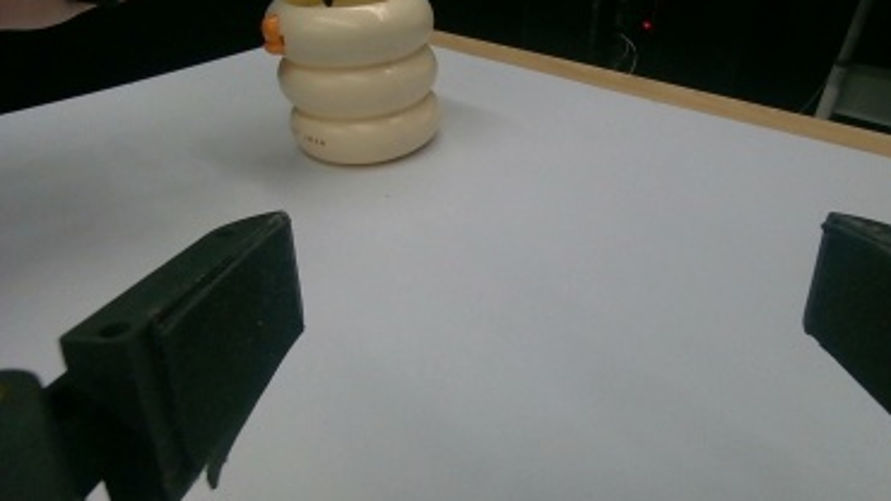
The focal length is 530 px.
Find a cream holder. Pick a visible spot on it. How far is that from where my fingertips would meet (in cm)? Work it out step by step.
Where the fingertips would meet: pixel (550, 247), depth ≈ 11.2 cm
Cream holder: pixel (355, 71), depth ≈ 30.6 cm
Ahead = object depth - fingertip depth = 30.6 - 11.2 = 19.4 cm
Right of the fingertips ≈ -9.9 cm
Down from the fingertips ≈ -9.1 cm
Straight-line distance = sqrt(ahead^2 + right^2 + down^2) = sqrt(19.4^2 + (-9.9)^2 + (-9.1)^2) = 23.6 cm
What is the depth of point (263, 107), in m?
0.421
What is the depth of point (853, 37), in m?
1.364
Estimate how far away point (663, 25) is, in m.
1.863
